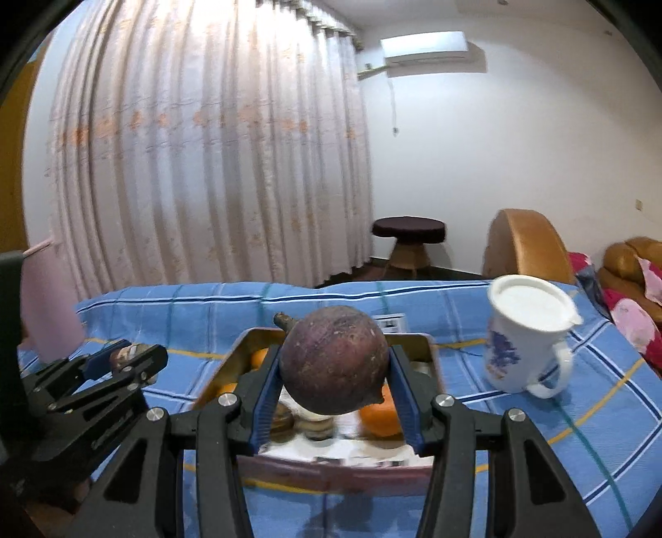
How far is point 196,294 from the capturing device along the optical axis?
13.38 inches

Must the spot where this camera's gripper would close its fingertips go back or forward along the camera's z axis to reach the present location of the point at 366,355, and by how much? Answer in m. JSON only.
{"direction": "back", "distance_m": 0.030}

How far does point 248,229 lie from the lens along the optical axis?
131.4cm

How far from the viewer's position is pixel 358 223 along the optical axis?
231.1 centimetres

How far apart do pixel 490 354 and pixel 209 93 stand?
1506mm

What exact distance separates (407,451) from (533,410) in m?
0.141

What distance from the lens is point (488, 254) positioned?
5.368 ft

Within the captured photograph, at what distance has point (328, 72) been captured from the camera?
5.095 feet

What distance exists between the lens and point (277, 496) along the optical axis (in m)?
0.137

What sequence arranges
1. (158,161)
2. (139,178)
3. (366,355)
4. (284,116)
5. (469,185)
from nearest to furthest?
(366,355)
(139,178)
(158,161)
(284,116)
(469,185)

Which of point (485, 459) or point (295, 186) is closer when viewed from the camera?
point (485, 459)

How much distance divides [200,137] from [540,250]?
164.1cm

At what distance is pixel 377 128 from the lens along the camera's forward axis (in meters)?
2.109

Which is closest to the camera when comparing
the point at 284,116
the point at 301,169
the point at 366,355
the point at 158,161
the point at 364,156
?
the point at 366,355

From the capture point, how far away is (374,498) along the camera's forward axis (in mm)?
134

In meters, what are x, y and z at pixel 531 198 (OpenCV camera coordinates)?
(1.738, -0.762, 1.635)

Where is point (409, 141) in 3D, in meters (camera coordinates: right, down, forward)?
(0.706, -1.339, 2.028)

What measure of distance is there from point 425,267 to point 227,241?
1.515 metres

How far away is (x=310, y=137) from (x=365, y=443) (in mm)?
1879

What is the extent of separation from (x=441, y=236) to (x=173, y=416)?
1989mm

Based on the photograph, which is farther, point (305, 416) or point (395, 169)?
point (395, 169)

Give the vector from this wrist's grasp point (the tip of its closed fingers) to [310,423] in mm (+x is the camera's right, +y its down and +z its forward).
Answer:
(-19, 73, 50)

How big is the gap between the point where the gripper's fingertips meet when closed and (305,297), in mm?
191

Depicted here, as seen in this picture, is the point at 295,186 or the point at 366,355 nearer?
the point at 366,355

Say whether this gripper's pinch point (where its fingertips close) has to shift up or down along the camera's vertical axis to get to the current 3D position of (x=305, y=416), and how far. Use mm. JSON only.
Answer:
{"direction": "down", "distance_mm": 66}

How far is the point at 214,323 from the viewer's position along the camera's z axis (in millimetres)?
313

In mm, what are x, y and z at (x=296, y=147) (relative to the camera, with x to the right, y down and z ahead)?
(-249, -917, 1511)
